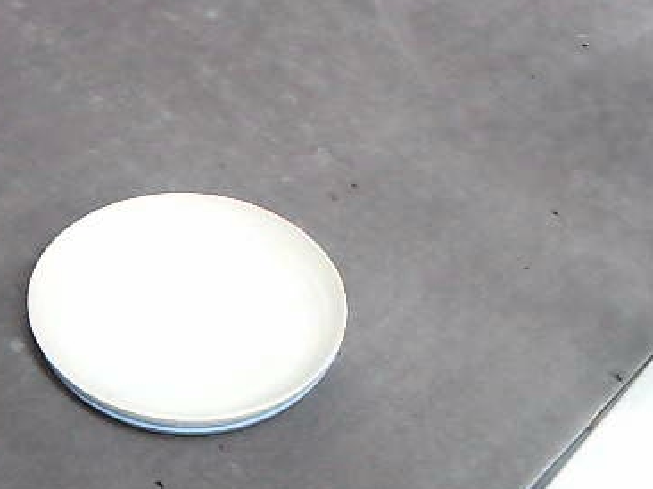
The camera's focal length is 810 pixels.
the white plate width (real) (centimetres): 21
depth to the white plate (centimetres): 55
